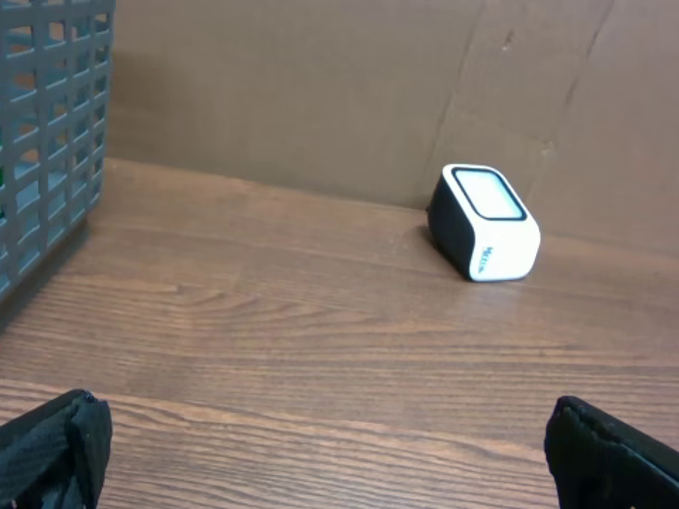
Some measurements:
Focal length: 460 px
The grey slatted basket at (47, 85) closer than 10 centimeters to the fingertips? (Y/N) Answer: N
